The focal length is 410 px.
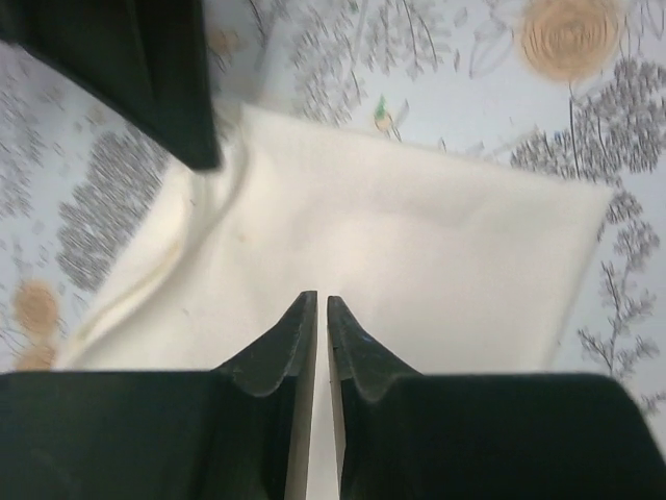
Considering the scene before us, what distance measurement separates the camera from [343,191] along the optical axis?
200 mm

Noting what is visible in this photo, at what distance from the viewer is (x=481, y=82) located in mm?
187

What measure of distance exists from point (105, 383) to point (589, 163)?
0.209 metres

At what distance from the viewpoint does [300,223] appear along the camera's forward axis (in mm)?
201

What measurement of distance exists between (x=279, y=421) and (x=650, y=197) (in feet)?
0.649

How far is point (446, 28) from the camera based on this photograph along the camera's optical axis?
18.7 cm

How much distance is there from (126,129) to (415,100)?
151mm

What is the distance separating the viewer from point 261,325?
0.209 m

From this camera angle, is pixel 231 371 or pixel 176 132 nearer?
pixel 231 371

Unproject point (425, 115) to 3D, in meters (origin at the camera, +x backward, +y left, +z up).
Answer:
(-0.192, -0.047, 0.065)

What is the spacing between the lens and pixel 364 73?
194 mm

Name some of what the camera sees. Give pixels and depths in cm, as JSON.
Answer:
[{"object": "napkin", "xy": [416, 250], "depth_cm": 19.7}]

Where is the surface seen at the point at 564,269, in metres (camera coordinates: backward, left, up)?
(-0.188, -0.111, -0.007)

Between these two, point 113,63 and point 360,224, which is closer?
point 113,63

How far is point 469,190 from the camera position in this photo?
19.1cm

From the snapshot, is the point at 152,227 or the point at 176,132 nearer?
the point at 176,132

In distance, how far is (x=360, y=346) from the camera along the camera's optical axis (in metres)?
0.094

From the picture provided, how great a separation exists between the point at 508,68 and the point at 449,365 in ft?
0.462
